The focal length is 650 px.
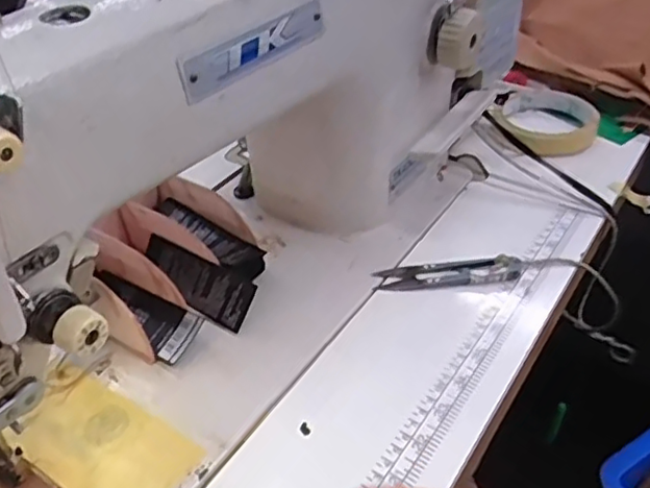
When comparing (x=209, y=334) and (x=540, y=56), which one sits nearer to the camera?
(x=209, y=334)

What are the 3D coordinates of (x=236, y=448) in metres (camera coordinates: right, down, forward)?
(-0.050, 0.116, 0.369)

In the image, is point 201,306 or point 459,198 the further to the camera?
point 459,198

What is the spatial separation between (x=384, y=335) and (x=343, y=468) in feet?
0.325

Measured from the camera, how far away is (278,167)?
1.626ft

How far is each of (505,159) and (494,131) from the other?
24 millimetres

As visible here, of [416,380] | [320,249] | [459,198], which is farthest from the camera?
[459,198]

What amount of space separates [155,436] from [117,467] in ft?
0.085

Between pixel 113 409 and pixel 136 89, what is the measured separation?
203 millimetres

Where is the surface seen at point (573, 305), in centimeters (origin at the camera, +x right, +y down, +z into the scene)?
(21.0, 5.2, 55.3)

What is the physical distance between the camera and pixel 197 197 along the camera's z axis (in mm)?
477

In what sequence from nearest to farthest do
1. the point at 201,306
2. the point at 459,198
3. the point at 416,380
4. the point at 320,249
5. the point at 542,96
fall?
the point at 416,380
the point at 201,306
the point at 320,249
the point at 459,198
the point at 542,96

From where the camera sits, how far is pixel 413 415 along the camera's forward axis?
0.378 m

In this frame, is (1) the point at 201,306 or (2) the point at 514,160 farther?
(2) the point at 514,160

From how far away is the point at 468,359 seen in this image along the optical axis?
409mm

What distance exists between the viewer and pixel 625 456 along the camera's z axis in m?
0.629

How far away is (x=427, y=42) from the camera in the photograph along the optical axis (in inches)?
18.18

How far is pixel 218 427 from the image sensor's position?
1.243 ft

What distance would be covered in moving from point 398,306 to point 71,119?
255 mm

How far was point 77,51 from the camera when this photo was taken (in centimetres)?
26.3

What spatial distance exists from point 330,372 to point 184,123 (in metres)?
0.182

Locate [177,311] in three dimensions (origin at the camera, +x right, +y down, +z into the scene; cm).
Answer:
(-9.7, 4.4, 43.1)

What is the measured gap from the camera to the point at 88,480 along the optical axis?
0.352 metres
